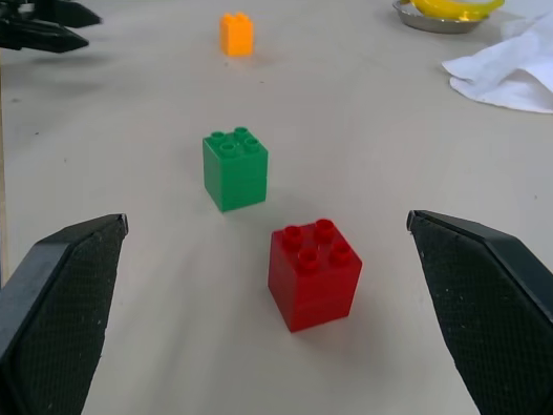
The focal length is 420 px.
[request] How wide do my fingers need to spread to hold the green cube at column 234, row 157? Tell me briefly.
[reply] The green cube at column 234, row 157 has a width of 4.1 centimeters.
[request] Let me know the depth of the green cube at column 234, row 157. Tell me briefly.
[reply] The depth of the green cube at column 234, row 157 is 24.0 centimeters.
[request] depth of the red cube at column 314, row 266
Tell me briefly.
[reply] Looking through the camera, the red cube at column 314, row 266 is about 16.9 centimeters away.
